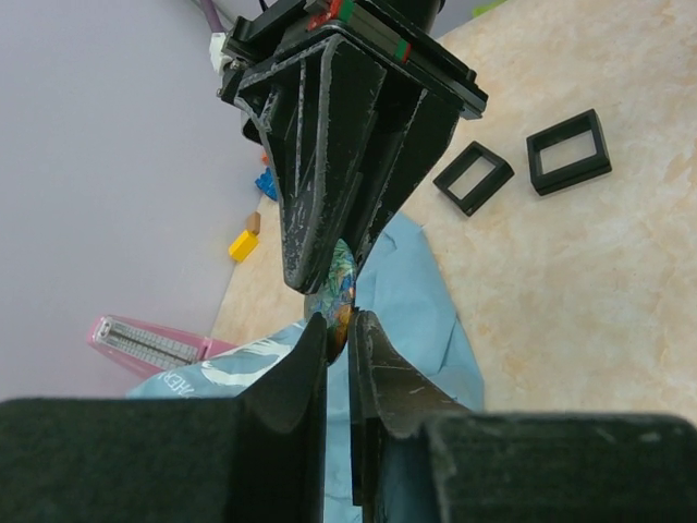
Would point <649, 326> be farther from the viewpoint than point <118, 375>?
No
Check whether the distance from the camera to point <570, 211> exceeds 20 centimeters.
Yes
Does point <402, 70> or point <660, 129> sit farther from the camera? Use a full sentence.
Between point <402, 70> and point <660, 129>, the greater distance from the camera belongs to point <660, 129>.
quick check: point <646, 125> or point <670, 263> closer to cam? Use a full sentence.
Of the two, point <646, 125> and point <670, 263>, the one nearest the camera is point <670, 263>.
